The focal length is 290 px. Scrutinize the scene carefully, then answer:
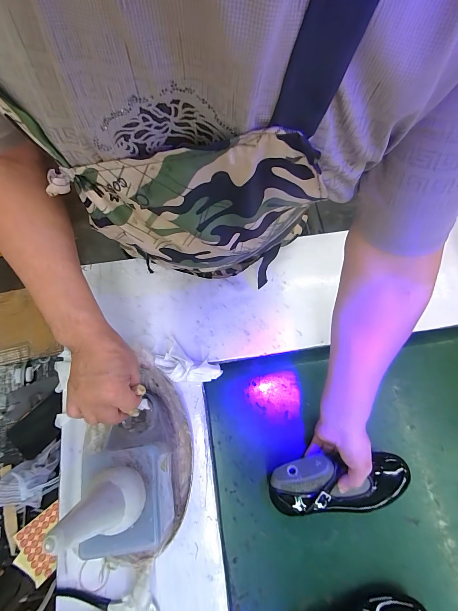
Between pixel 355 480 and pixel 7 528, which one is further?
pixel 7 528

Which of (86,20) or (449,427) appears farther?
(449,427)

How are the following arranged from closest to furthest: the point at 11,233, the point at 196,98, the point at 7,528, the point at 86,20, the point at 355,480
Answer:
1. the point at 86,20
2. the point at 196,98
3. the point at 11,233
4. the point at 355,480
5. the point at 7,528

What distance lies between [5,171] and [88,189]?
14.1 cm

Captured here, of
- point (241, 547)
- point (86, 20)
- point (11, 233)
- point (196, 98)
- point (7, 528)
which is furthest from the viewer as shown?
point (7, 528)

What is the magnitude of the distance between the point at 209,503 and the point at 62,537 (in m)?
0.291

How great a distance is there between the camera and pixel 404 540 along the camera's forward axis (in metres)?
0.500

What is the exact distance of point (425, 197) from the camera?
0.737ft

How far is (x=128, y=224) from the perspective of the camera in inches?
11.46

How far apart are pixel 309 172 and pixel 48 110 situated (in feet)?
0.580

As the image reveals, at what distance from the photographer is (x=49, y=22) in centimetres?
14.1

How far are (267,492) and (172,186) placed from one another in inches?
21.06

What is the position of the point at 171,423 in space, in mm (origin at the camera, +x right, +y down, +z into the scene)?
(-99, 204, 496)

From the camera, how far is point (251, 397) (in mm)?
569

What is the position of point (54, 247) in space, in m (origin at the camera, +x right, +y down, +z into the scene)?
(-0.212, -0.071, 0.351)

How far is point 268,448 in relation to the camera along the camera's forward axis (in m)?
0.545

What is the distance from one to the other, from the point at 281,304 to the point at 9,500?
25.02 inches

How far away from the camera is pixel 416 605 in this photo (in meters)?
0.461

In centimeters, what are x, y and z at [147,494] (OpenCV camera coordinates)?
(-10.3, 23.9, 36.6)

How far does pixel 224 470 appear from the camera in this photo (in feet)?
1.719

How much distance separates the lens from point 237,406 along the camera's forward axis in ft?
1.850

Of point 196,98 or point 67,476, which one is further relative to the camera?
point 67,476

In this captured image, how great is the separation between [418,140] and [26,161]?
385 millimetres
